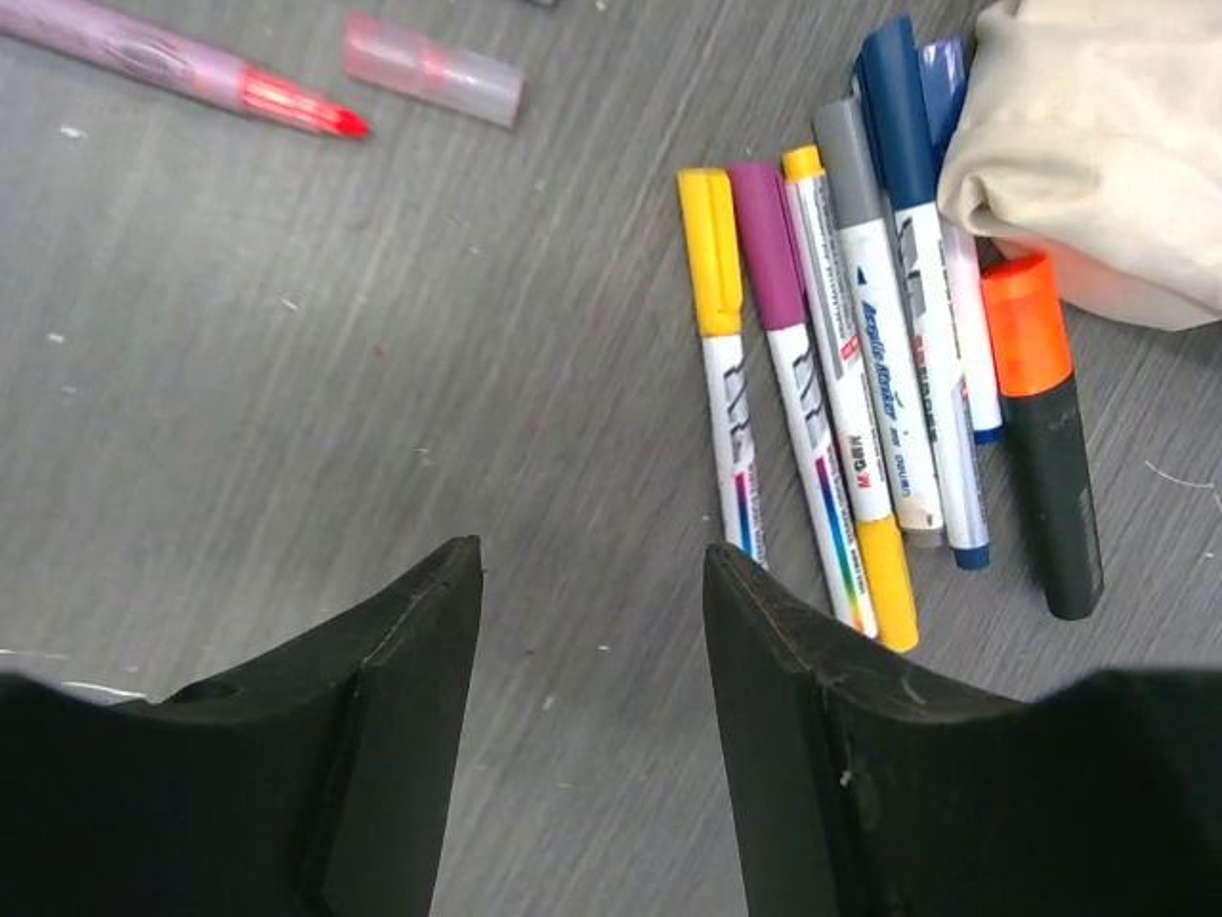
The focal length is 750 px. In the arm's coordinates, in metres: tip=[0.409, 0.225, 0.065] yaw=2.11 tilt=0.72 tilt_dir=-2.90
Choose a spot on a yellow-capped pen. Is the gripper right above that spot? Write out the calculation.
Yellow-capped pen: at (707, 201)
Going straight down, the gripper lands at: (544, 500)
Error right in the image ≈ 0.039 m
Error up in the image ≈ 0.075 m
Image right, in the arm's axes = (cos(yaw), sin(yaw)) = (cos(2.11), sin(2.11)) = (-0.513, 0.858)
Image up, in the arm's axes = (-sin(yaw), cos(yaw)) = (-0.858, -0.513)
Move = error right · image right + error up · image up = 0.039 · (-0.513, 0.858) + 0.075 · (-0.858, -0.513) = (-0.084, -0.005) m
Target = tip + move = (0.409, 0.225) + (-0.084, -0.005) = (0.325, 0.220) m
Length of the move = √((-0.084)² + (-0.005)²) = 0.084 m
Lined up (within 0.02 m)? 0.084 ≥ 0.02, so no
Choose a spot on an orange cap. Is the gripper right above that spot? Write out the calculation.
Orange cap: at (1033, 354)
Going straight down, the gripper lands at: (544, 500)
Error right in the image ≈ 0.126 m
Error up in the image ≈ 0.038 m
Image right, in the arm's axes = (cos(yaw), sin(yaw)) = (cos(2.11), sin(2.11)) = (-0.513, 0.858)
Image up, in the arm's axes = (-sin(yaw), cos(yaw)) = (-0.858, -0.513)
Move = error right · image right + error up · image up = 0.126 · (-0.513, 0.858) + 0.038 · (-0.858, -0.513) = (-0.097, 0.089) m
Target = tip + move = (0.409, 0.225) + (-0.097, 0.089) = (0.312, 0.314) m
Length of the move = √((-0.097)² + 0.089²) = 0.132 m
Lined up (within 0.02 m)? 0.132 ≥ 0.02, so no
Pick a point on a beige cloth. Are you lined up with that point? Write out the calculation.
Beige cloth: at (1083, 157)
Going straight down, the gripper lands at: (544, 500)
Error right in the image ≈ 0.109 m
Error up in the image ≈ 0.081 m
Image right, in the arm's axes = (cos(yaw), sin(yaw)) = (cos(2.11), sin(2.11)) = (-0.513, 0.858)
Image up, in the arm's axes = (-sin(yaw), cos(yaw)) = (-0.858, -0.513)
Move = error right · image right + error up · image up = 0.109 · (-0.513, 0.858) + 0.081 · (-0.858, -0.513) = (-0.125, 0.052) m
Target = tip + move = (0.409, 0.225) + (-0.125, 0.052) = (0.284, 0.277) m
Length of the move = √((-0.125)² + 0.052²) = 0.135 m
Lined up (within 0.02 m)? 0.135 ≥ 0.02, so no
